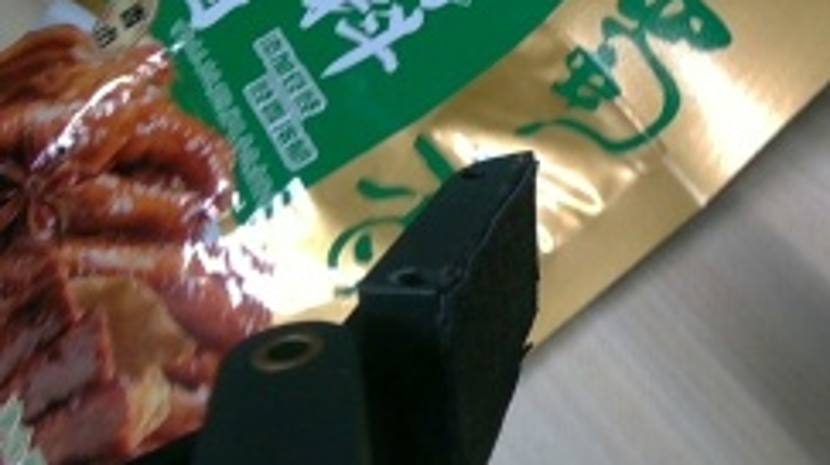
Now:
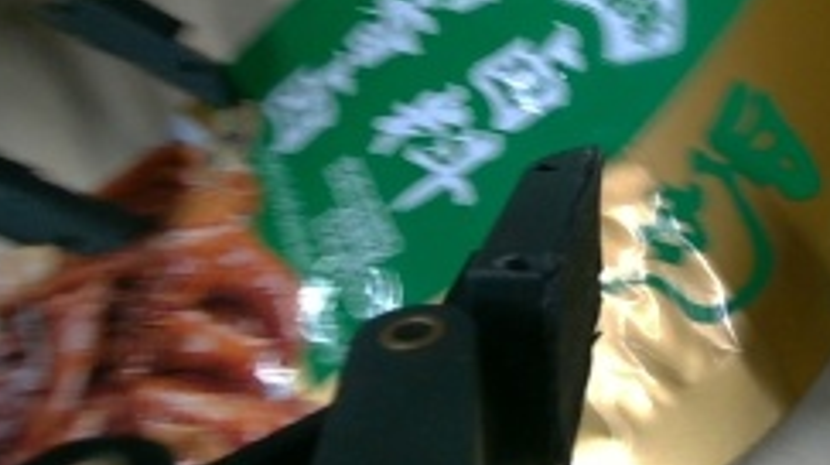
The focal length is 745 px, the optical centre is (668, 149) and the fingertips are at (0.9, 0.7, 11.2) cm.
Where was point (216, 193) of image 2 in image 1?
[121, 69]
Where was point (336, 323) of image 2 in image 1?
[266, 176]
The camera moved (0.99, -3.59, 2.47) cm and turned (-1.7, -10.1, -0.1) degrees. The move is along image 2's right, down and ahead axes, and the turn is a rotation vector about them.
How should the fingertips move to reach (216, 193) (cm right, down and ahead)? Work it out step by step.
Match in image 1: (121, 69)
Lens distortion: small
Without the rotation = (121, 69) rotated by (1.7, 10.1, 0.1) degrees = (300, 55)
Disparity in y = 55 - 193 = -138 px
Pixels from centre = 55 - 149 = -94 px
Depth = (focal length * move down - pixels from centre * move ahead) / disparity = (745 * (-3.59) - (-94) * 2.47) / (-138) = (-2674.55 - (-232.18)) / (-138) = -2442.37 / (-138) = 17.7 cm
Right of the camera = (x - centre x) * depth / focal length = (216 - 668) * 17.7 / 745 = -10.7 cm
Down from the camera = (y - centre y) * depth / focal length = (193 - 149) * 17.7 / 745 = 1.0 cm
Offset = (right, down, depth) - fingertips = (-10.7, 1.0, 17.7) - (0.9, 0.7, 11.2) = (-11.6, 0.3, 6.5) cm
Between the fingers? no
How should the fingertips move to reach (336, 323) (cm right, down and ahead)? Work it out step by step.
Match in image 1: (266, 176)
Lens distortion: small
Without the rotation = (266, 176) rotated by (1.7, 10.1, 0.1) degrees = (422, 152)
Disparity in y = 152 - 323 = -171 px
Pixels from centre = 152 - 149 = 3 px
Depth = (focal length * move down - pixels from centre * move ahead) / disparity = (745 * (-3.59) - 3 * 2.47) / (-171) = (-2674.55 - 7.41) / (-171) = -2681.96 / (-171) = 15.7 cm
Right of the camera = (x - centre x) * depth / focal length = (336 - 668) * 15.7 / 745 = -7.0 cm
Down from the camera = (y - centre y) * depth / focal length = (323 - 149) * 15.7 / 745 = 3.7 cm
Offset = (right, down, depth) - fingertips = (-7.0, 3.7, 15.7) - (0.9, 0.7, 11.2) = (-7.9, 3.0, 4.5) cm
Between the fingers? no
